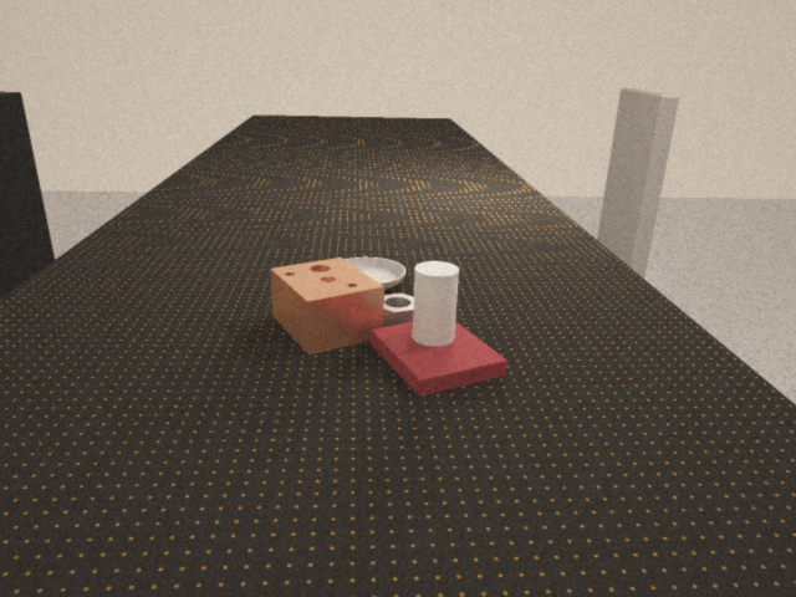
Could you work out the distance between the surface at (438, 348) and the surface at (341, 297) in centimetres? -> 9
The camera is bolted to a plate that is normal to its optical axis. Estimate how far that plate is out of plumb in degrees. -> 23
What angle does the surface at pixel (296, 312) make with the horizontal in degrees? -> 90
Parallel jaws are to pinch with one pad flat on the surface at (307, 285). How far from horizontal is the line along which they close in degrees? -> 90
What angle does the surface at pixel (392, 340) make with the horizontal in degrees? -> 1
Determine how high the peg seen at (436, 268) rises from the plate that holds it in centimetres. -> 6
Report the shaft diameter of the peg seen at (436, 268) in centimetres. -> 3
